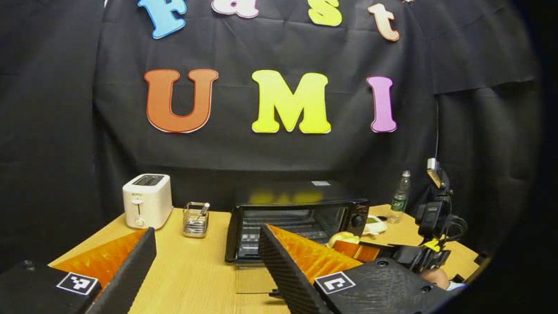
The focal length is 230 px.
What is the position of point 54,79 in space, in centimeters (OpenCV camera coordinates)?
(-79.7, -30.9, 46.8)

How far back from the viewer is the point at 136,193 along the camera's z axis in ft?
1.808

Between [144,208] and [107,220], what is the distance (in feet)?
1.711

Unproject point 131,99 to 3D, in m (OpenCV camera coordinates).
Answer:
(-0.599, -0.266, 0.759)

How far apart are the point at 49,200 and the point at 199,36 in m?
1.032

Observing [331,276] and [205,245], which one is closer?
[331,276]

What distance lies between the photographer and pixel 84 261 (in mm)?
70

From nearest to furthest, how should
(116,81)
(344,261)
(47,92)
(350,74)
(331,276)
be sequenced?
1. (331,276)
2. (344,261)
3. (47,92)
4. (116,81)
5. (350,74)

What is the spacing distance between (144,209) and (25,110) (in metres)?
0.585

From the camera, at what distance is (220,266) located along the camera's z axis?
0.483 metres

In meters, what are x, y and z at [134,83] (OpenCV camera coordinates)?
(-0.593, -0.350, 0.758)

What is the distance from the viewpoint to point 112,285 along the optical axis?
0.202 feet

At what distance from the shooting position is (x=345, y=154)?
0.969 meters

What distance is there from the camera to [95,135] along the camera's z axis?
73.1 centimetres

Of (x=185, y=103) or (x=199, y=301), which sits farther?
(x=185, y=103)

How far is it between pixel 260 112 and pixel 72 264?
0.873 meters

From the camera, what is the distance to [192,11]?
0.804 metres

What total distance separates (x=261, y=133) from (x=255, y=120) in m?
0.063

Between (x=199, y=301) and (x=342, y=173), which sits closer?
(x=199, y=301)

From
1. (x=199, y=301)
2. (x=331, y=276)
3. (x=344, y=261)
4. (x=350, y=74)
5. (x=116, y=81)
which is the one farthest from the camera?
(x=350, y=74)

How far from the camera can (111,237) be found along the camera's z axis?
0.474 metres

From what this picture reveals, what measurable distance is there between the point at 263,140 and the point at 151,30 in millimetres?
791

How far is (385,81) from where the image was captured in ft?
3.208
